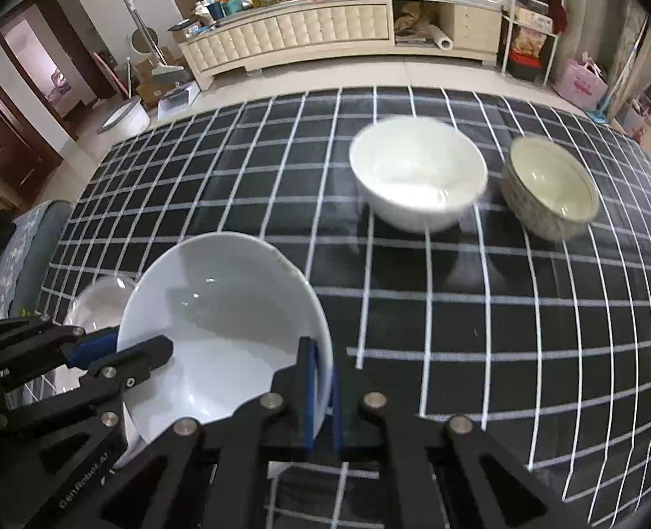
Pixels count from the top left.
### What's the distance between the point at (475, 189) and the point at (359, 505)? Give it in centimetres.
25.6

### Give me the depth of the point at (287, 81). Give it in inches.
47.7

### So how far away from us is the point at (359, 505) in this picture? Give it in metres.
0.150

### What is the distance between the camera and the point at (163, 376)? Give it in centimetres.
13.2

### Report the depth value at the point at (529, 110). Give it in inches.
11.7

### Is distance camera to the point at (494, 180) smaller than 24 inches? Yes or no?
yes

